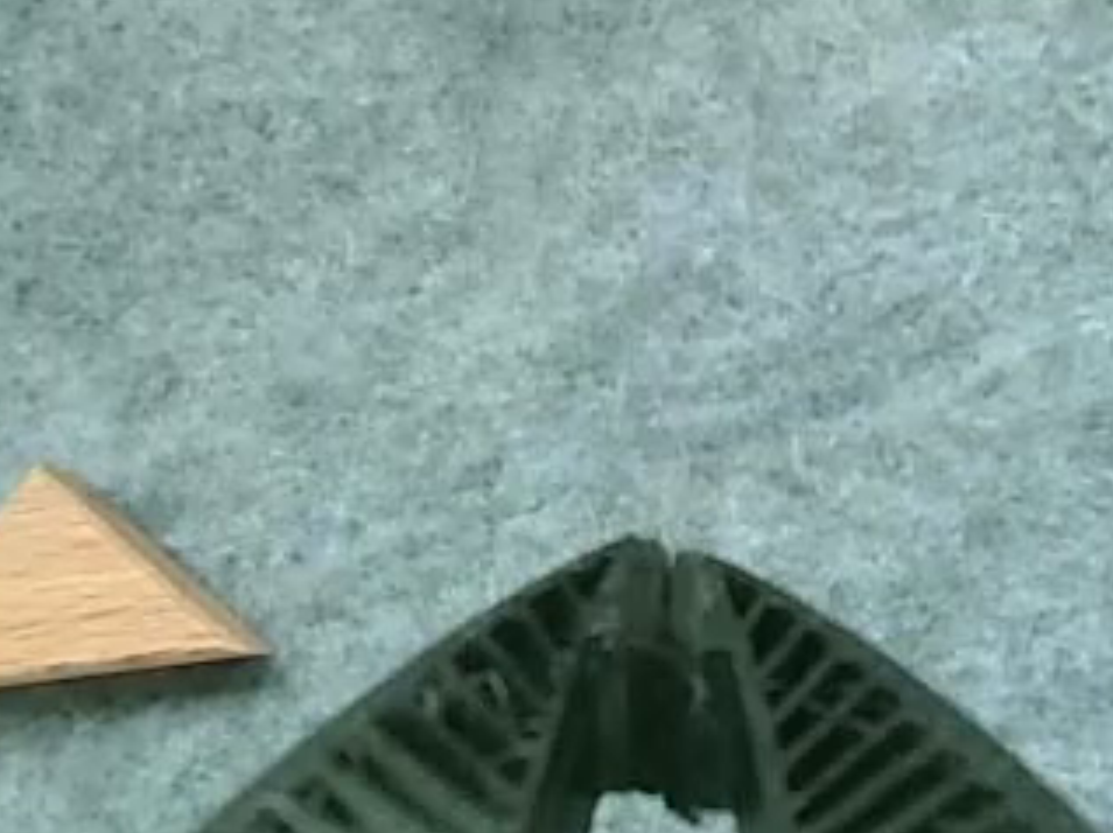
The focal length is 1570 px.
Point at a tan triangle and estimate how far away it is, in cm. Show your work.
Pixel: (57, 593)
Edge pixels: (33, 472), (58, 680)
Span in the image = sqrt((58 - 33)^2 + (680 - 472)^2) = 209 px
True span ≈ 2.4 cm
Depth = focal length * true span / span in the image = 1570 * 2.4 / 209 = 18.0 cm
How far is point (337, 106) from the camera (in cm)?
20.0
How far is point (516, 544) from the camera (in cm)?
18.4
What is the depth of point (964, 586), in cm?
17.6
